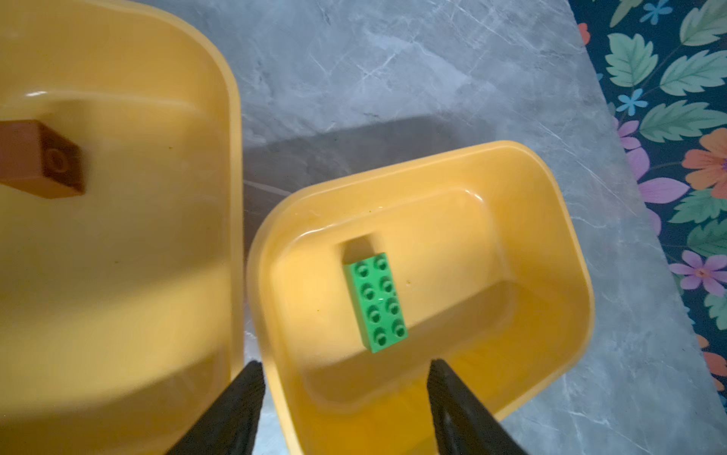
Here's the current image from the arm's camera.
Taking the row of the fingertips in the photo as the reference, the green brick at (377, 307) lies above it.
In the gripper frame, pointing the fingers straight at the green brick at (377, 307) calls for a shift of 0.9 inches to the right and 1.8 inches down.
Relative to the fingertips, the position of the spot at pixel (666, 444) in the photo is lower.
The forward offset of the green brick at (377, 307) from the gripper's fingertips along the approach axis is 3.3 inches.
